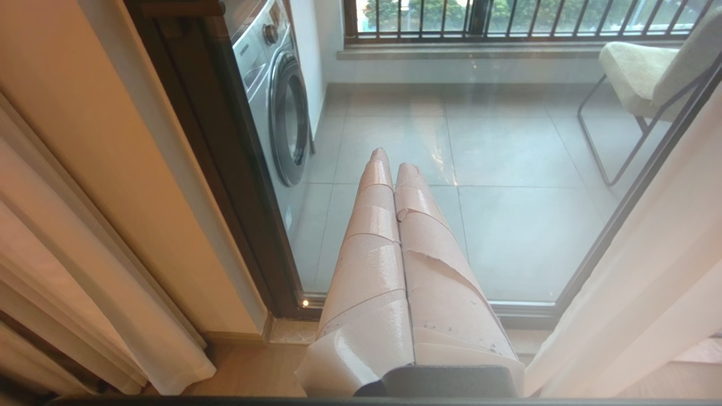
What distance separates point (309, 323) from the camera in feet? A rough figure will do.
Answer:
4 feet
